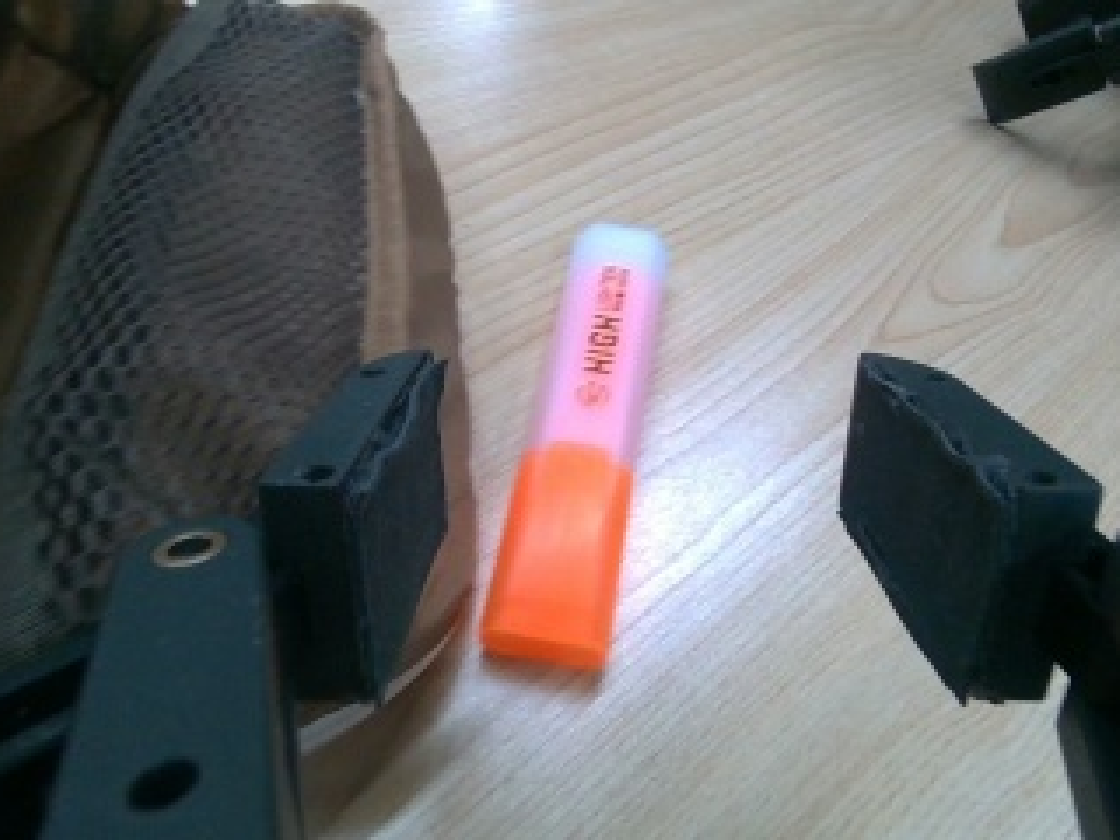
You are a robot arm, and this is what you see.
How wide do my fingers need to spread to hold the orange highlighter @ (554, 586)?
2.2 cm
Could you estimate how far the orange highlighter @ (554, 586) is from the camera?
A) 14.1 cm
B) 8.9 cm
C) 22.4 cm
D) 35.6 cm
A
